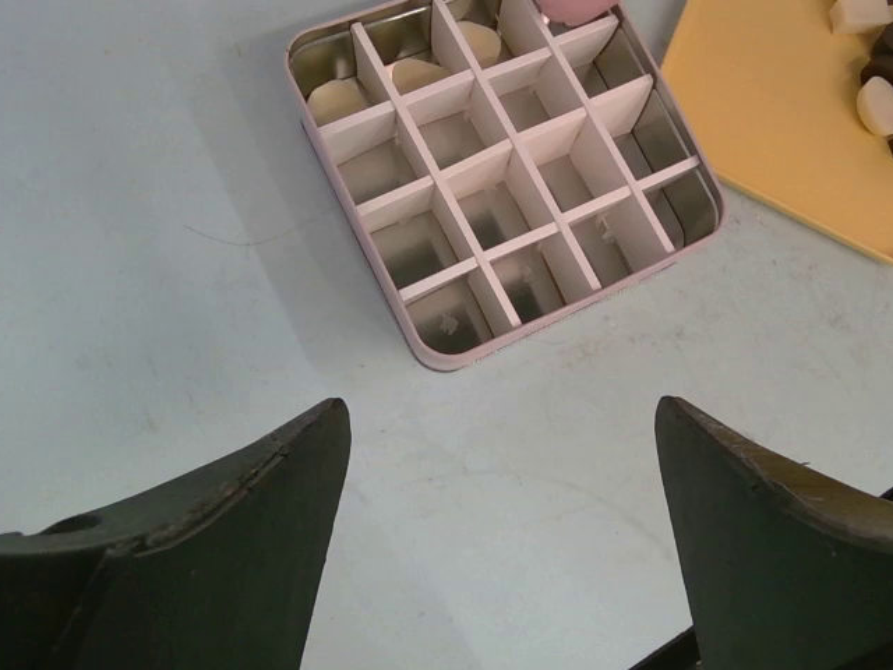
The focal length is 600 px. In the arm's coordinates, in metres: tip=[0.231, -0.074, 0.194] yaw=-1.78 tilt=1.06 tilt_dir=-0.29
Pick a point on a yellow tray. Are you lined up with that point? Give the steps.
Yellow tray: pixel (759, 66)
Going straight down, the gripper lands at: (454, 427)
Error right in the picture ≈ 0.203 m
Error up in the picture ≈ 0.242 m
Picture right, in the arm's axes = (cos(yaw), sin(yaw)) = (cos(-1.78), sin(-1.78)) = (-0.208, -0.978)
Picture up, in the arm's axes = (-sin(yaw), cos(yaw)) = (0.978, -0.208)
Move = error right · picture right + error up · picture up = 0.203 · (-0.208, -0.978) + 0.242 · (0.978, -0.208) = (0.194, -0.249) m
Goal = tip + move = (0.231, -0.074) + (0.194, -0.249) = (0.425, -0.323) m
Distance to move = √(0.194² + (-0.249)²) = 0.316 m
Lined up (within 0.02 m)? 0.316 ≥ 0.02, so no
